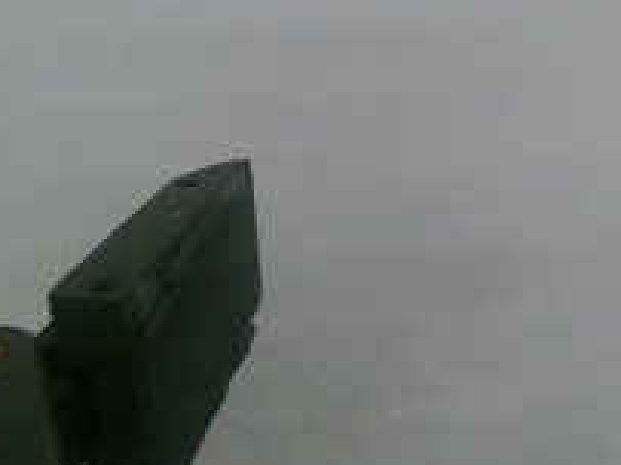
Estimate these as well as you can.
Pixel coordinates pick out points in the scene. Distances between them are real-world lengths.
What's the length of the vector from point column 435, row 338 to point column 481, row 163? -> Approx. 45 mm.
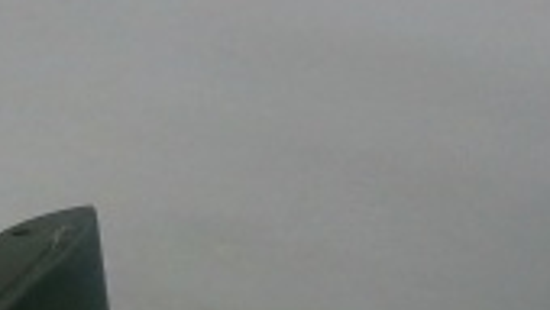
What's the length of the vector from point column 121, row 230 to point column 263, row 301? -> Approx. 31 mm.
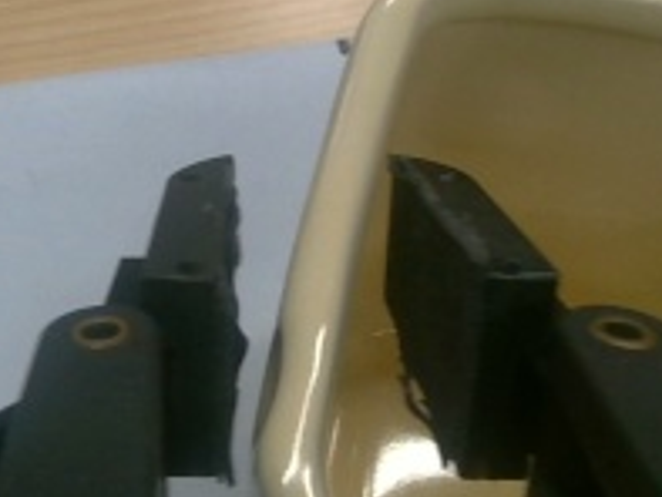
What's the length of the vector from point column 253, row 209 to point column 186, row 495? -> Approx. 76 mm.
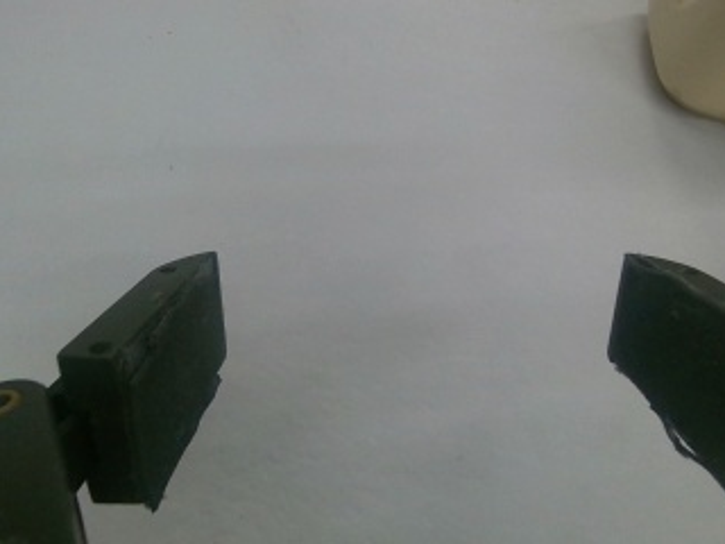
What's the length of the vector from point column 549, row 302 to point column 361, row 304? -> Approx. 61 mm.
